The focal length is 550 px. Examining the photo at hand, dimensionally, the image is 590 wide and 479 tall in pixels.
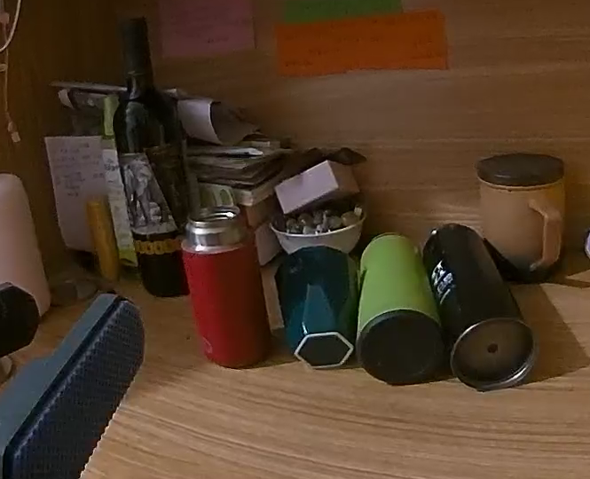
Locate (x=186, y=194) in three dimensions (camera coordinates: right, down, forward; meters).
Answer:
(-0.119, -0.047, 0.591)

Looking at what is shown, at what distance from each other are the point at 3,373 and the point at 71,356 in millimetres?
448

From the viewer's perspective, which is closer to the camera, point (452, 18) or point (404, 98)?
point (452, 18)

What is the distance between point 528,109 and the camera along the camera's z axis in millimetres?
536

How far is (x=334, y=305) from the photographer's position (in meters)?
0.437

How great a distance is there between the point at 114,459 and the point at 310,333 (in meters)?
0.179

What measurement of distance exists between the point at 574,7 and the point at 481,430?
42.3 centimetres

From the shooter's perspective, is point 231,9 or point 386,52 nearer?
point 386,52

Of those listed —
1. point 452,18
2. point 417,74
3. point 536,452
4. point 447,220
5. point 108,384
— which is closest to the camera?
point 108,384

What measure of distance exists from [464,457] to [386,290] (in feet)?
0.490

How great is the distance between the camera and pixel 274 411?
1.312 ft

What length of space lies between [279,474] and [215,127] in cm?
39.2

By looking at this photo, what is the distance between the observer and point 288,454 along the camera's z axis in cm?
35.2

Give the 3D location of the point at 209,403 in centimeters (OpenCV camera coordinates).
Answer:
(-6.8, 12.9, 41.4)

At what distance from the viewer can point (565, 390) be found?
0.359 m

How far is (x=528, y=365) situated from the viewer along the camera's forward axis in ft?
1.226

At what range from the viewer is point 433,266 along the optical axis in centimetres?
48.5

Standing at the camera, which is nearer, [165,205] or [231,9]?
[165,205]

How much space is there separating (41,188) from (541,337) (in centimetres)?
58.9

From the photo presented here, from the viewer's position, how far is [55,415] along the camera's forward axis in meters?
0.082

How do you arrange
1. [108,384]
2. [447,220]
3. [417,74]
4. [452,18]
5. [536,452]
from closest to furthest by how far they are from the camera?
[108,384] < [536,452] < [452,18] < [417,74] < [447,220]

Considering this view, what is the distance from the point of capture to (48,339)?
1.715 ft

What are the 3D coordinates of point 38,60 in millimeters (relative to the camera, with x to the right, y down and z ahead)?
(-328, -208, 608)
